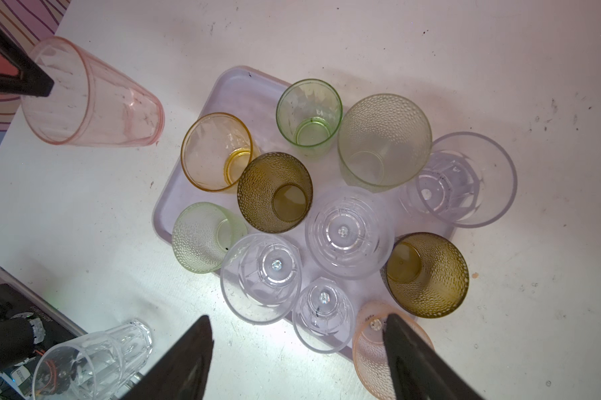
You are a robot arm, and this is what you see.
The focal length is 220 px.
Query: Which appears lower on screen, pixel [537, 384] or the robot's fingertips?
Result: pixel [537, 384]
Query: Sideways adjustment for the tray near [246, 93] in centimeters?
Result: left by 8.2
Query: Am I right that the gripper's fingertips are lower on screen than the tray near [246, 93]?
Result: yes
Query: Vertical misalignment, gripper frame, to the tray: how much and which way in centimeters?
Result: up by 7.0
